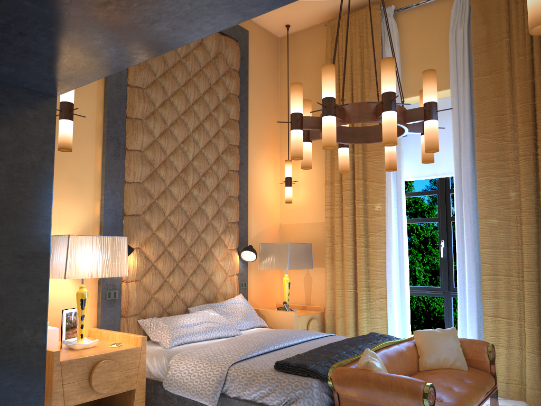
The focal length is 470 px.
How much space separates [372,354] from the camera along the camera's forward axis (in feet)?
9.82

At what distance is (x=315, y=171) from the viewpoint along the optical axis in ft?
19.0

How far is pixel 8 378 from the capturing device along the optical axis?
2.16 metres

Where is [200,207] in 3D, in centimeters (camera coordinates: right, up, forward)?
(-72, 6, 484)

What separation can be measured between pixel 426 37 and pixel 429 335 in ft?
10.4

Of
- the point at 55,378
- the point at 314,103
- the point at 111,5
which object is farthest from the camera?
the point at 314,103

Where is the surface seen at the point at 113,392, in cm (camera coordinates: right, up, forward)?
(-108, -123, 321)

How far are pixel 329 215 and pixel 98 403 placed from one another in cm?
306

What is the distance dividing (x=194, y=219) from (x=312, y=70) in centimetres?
255

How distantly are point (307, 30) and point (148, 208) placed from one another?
327cm

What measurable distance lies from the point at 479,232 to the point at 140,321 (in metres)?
3.24

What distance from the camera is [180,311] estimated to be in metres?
4.50

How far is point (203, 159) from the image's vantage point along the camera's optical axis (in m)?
4.86

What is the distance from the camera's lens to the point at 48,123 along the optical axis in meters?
2.38

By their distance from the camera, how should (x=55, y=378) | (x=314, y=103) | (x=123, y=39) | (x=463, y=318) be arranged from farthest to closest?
1. (x=314, y=103)
2. (x=463, y=318)
3. (x=55, y=378)
4. (x=123, y=39)

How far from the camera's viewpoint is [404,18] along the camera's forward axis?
17.1 ft

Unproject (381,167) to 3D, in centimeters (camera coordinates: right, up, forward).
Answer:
(121, 49, 508)

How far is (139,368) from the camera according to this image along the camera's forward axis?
3.38 m

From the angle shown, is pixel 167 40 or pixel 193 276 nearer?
pixel 167 40

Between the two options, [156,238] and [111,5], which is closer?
[111,5]

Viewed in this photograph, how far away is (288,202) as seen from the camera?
570cm

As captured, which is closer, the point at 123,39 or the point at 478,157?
the point at 123,39

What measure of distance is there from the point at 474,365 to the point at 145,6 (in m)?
3.53
